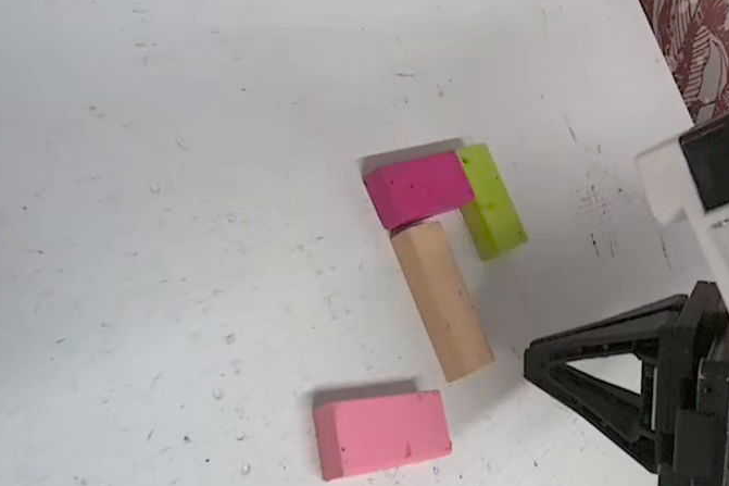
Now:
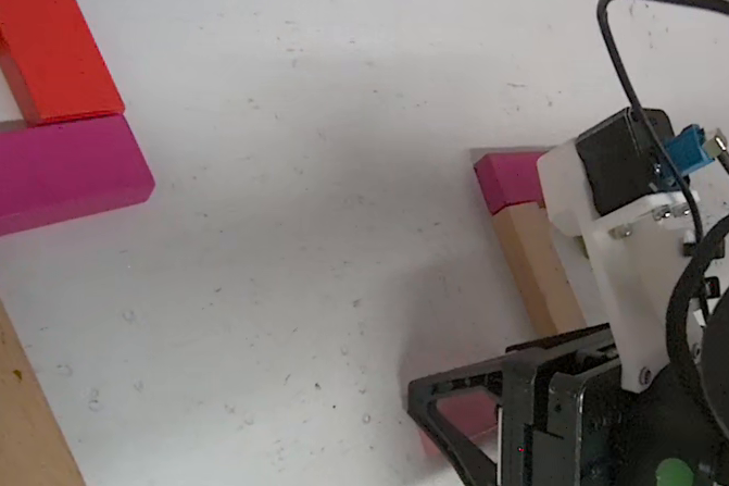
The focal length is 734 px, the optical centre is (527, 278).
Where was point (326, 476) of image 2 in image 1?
out of view
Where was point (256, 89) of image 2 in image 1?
[99, 95]
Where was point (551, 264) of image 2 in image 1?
[445, 275]
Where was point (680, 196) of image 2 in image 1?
moved
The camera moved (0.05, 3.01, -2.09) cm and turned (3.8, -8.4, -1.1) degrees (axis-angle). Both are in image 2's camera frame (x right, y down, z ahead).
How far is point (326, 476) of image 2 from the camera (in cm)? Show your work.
In image 1: out of view, so can't triangulate
Estimated depth ≈ 29.1 cm
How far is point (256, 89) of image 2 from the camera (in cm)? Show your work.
In image 1: (99, 95)
Lens distortion: small, but non-square pixels can throw off triangulation
Estimated depth ≈ 33.3 cm
